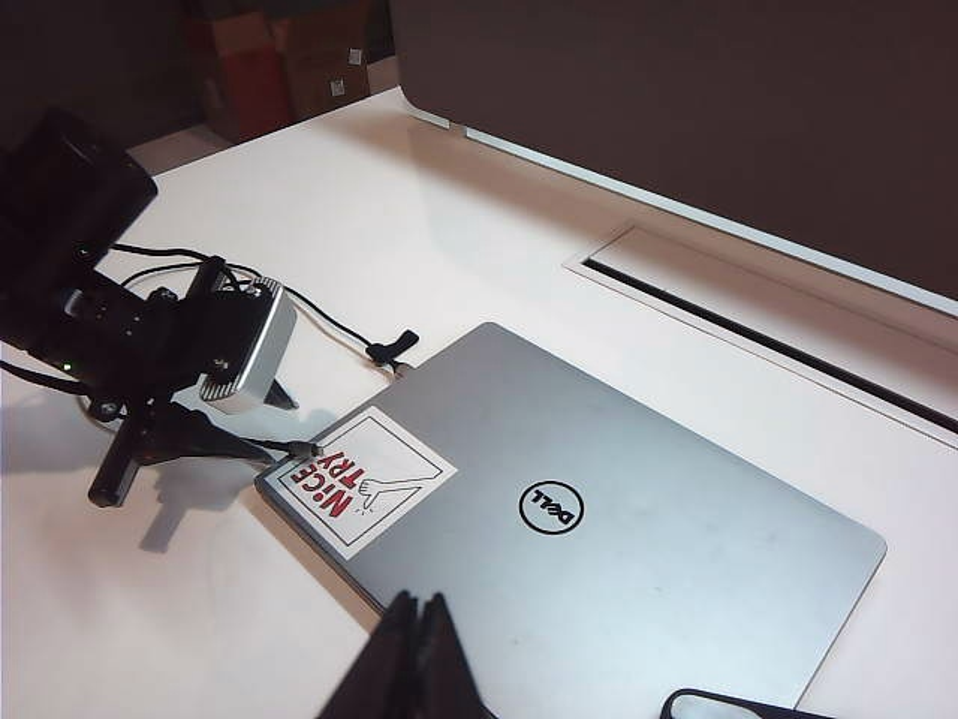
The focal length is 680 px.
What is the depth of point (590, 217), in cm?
73.7
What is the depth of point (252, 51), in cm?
250.8
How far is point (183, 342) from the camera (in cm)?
38.8
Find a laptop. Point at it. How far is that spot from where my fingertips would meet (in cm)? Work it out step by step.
Where the fingertips would meet: pixel (424, 622), depth ≈ 9.6 cm
Laptop: pixel (598, 523), depth ≈ 41.4 cm
Ahead = object depth − fingertip depth = 41.4 − 9.6 = 31.8 cm
Right of the fingertips ≈ 7.6 cm
Down from the fingertips ≈ 6.4 cm
Total distance = √(ahead² + right² + down²) = √(31.8² + 7.6² + 6.4²) = 33.3 cm
